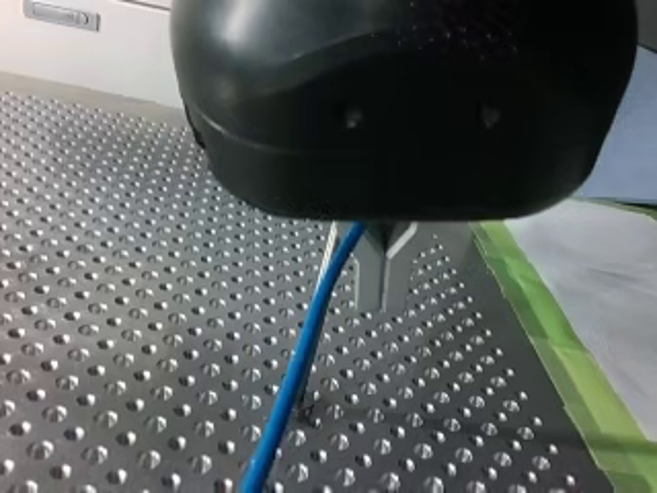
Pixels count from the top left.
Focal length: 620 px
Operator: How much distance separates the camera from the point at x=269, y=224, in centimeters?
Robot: 46.6 cm
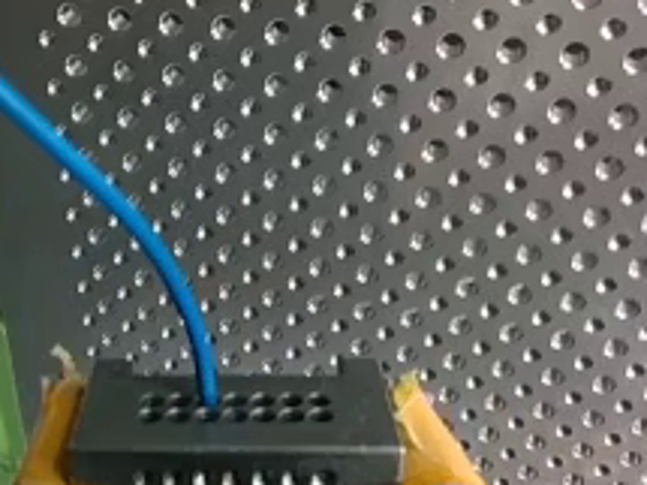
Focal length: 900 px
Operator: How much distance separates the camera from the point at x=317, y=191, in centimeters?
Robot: 36.4 cm
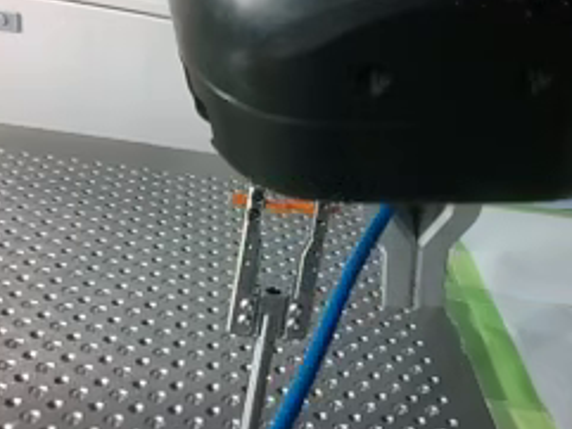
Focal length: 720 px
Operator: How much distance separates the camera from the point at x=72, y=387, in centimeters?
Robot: 39.7 cm
